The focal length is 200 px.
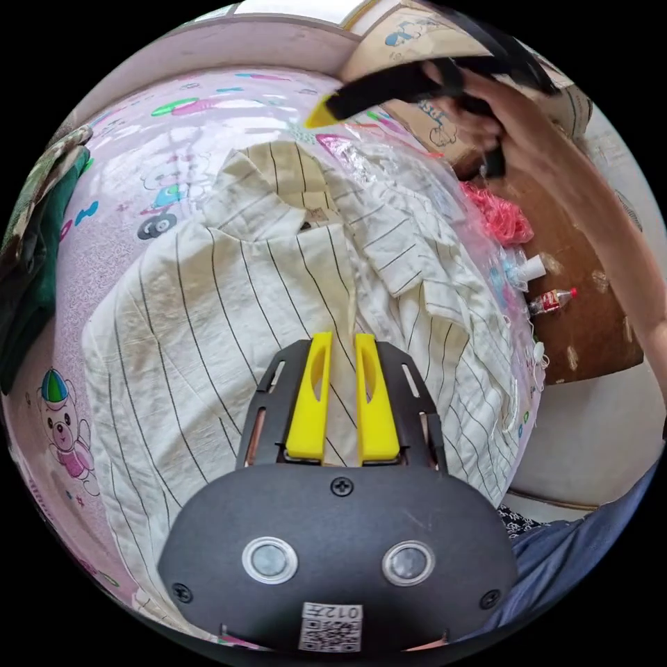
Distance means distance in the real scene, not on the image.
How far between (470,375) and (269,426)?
314 millimetres

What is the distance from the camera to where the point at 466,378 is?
0.27 meters

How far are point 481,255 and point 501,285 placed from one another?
0.431 ft

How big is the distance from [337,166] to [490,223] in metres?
0.66

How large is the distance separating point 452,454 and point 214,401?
300 mm

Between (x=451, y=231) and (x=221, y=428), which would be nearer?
(x=221, y=428)

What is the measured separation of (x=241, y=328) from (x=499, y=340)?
1.319ft

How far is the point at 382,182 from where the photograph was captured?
0.907 feet

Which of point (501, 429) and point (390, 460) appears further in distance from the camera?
point (501, 429)

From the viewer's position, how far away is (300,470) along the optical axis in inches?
1.94

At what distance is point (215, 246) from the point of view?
13.5cm

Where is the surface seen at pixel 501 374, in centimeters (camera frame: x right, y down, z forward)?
(30.4, 6.7, 28.1)

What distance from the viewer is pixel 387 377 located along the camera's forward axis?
9.1 centimetres

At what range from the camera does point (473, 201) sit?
539 millimetres

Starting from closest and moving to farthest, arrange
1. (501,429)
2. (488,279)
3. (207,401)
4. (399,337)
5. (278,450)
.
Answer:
1. (278,450)
2. (207,401)
3. (399,337)
4. (501,429)
5. (488,279)

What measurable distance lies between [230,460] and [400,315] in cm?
22.7

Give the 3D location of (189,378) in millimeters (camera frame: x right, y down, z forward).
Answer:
(-113, 30, 121)

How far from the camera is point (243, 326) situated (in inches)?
5.77

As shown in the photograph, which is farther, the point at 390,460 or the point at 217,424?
the point at 217,424

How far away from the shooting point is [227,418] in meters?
0.13

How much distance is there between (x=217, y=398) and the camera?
4.92 inches

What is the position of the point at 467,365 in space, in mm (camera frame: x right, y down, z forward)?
(209, 44, 272)

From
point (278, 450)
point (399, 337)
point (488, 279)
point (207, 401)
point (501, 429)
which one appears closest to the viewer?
point (278, 450)
